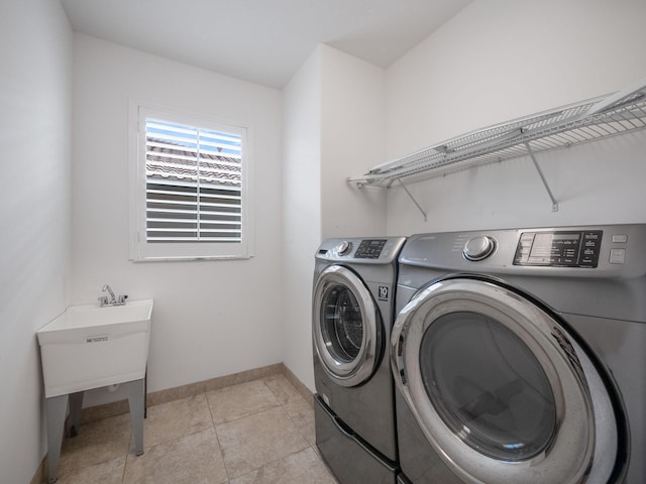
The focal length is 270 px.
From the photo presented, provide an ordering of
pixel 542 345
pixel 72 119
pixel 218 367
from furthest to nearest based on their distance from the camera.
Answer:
pixel 218 367 > pixel 72 119 > pixel 542 345

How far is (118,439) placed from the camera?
5.35 feet

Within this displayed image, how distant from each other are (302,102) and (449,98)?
105cm

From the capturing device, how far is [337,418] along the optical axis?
1347 millimetres

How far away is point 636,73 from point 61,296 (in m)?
2.89

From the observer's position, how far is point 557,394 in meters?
0.62

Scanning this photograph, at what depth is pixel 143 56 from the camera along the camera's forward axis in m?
1.94

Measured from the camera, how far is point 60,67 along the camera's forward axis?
152cm

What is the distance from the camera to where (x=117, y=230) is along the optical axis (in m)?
1.85

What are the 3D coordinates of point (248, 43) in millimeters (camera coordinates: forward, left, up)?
(1840, 511, 1365)

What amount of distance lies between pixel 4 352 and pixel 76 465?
888 millimetres

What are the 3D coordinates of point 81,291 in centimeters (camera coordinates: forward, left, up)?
(175, 158, -33)

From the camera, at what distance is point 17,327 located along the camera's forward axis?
111 cm

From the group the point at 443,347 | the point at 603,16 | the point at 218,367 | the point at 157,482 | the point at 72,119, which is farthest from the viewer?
the point at 218,367

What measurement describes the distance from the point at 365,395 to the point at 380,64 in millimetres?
2245

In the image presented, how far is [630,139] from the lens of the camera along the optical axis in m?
0.99

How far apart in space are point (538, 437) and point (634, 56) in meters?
1.34

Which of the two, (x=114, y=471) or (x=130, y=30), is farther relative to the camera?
(x=130, y=30)

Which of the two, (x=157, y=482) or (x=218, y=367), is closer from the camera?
(x=157, y=482)

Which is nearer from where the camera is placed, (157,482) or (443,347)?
(443,347)

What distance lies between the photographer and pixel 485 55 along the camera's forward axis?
144 centimetres

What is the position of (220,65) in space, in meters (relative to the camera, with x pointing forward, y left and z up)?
(2.07, 0.80, 1.37)

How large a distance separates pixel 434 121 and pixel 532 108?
565 mm
